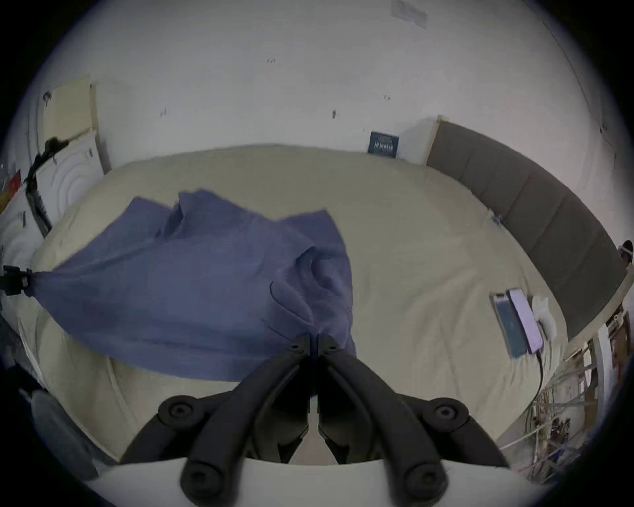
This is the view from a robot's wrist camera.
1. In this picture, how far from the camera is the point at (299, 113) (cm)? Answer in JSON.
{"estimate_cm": 79.8}
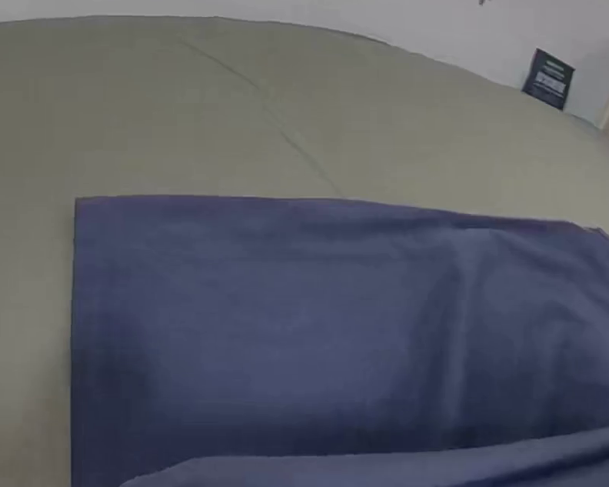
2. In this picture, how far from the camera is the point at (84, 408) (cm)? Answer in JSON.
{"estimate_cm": 15.8}
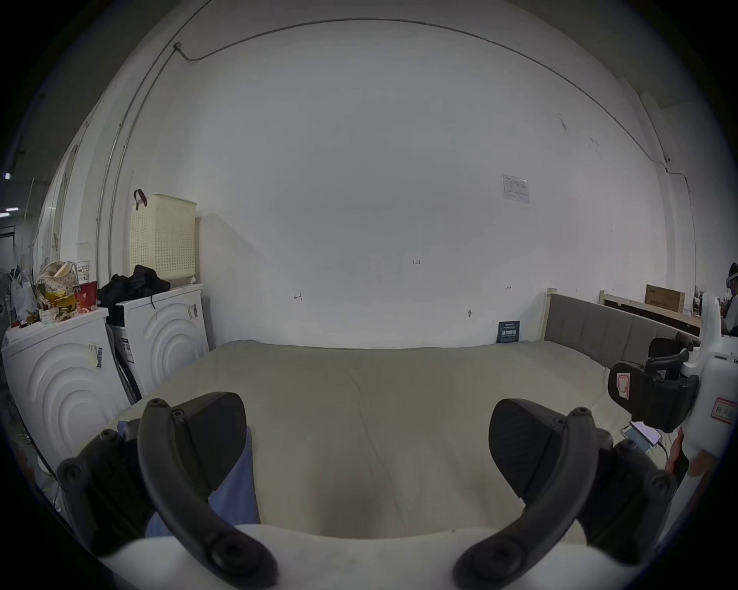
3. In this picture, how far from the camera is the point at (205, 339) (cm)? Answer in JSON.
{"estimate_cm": 104.8}
